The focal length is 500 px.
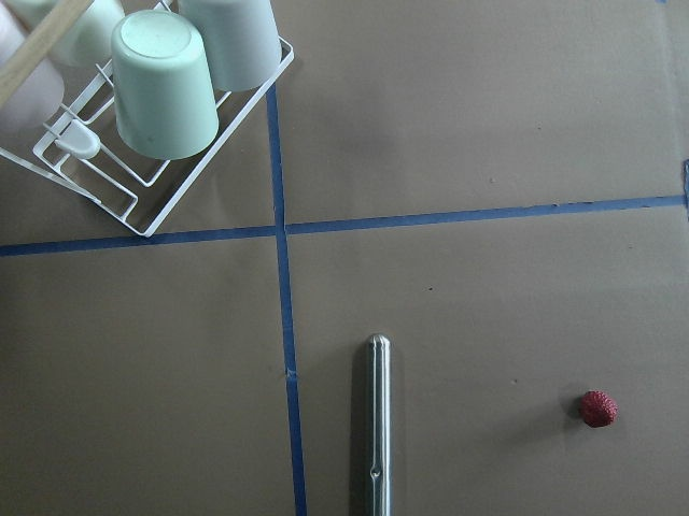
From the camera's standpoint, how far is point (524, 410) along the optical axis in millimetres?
460

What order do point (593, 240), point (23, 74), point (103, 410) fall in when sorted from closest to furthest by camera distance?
point (23, 74)
point (103, 410)
point (593, 240)

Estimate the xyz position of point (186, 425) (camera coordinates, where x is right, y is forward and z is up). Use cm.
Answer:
(-14.1, 44.6, -14.7)

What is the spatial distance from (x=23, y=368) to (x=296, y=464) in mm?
259

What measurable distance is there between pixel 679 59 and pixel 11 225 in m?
0.67

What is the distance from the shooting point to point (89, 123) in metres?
0.46

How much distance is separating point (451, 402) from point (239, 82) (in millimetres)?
330

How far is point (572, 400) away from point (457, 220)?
197 millimetres

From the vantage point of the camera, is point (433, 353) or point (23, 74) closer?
point (23, 74)

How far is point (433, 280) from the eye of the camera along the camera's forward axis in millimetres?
469

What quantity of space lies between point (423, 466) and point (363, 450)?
0.184 feet

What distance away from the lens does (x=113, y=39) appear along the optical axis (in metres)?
0.32

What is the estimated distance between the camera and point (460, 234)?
0.47 metres

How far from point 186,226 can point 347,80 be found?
0.21 meters

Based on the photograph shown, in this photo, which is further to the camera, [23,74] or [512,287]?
[512,287]

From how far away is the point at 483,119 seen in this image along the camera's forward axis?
0.49 meters

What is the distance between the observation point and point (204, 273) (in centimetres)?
46.0

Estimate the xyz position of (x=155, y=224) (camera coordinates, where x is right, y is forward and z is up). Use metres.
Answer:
(-0.173, 0.457, 0.034)

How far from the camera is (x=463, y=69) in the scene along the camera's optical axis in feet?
1.61

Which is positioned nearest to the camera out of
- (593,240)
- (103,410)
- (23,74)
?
(23,74)

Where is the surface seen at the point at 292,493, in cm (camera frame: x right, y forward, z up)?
(-4.7, 44.4, -20.7)

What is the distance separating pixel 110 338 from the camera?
0.45 meters

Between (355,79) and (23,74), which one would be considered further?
(355,79)
